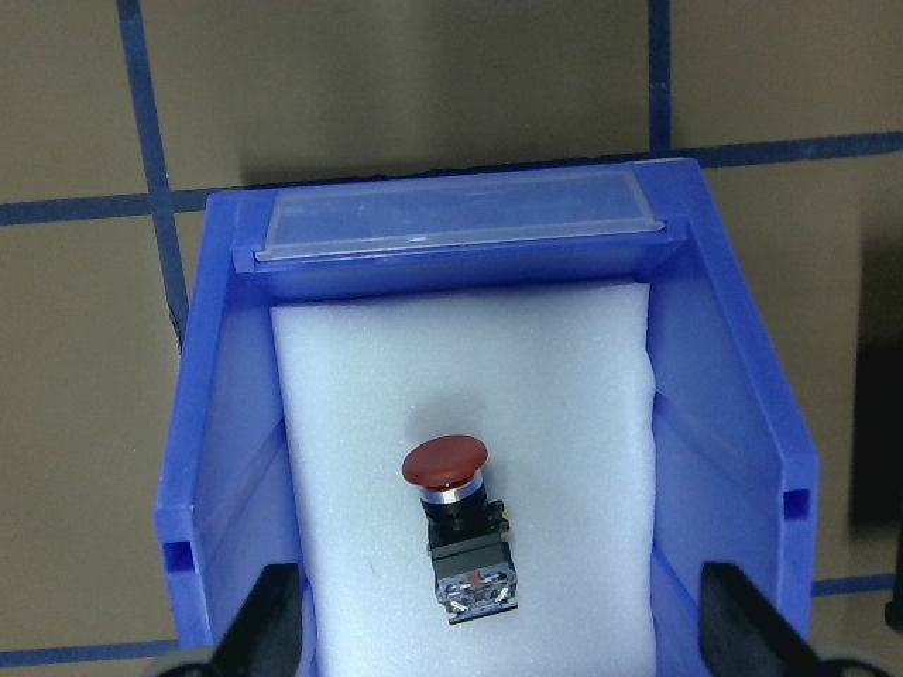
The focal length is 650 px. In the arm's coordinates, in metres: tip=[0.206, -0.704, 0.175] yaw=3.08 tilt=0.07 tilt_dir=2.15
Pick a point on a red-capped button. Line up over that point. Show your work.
Red-capped button: pixel (446, 461)
Going straight down, the gripper lands at: (471, 412)
Error right in the picture ≈ -0.013 m
Error up in the picture ≈ -0.013 m
Picture right, in the arm's axes = (cos(yaw), sin(yaw)) = (cos(3.08), sin(3.08)) = (-0.998, 0.062)
Picture up, in the arm's axes = (-sin(yaw), cos(yaw)) = (-0.062, -0.998)
Move = error right × picture right + error up × picture up = -0.013 × (-0.998, 0.062) + (-0.013) × (-0.062, -0.998) = (0.014, 0.012) m
Goal = tip + move = (0.206, -0.704) + (0.014, 0.012) = (0.220, -0.692) m
Length of the move = √(0.014² + 0.012²) = 0.018 m
Lined up already (within 0.02 m)? 0.018 < 0.02, so yes
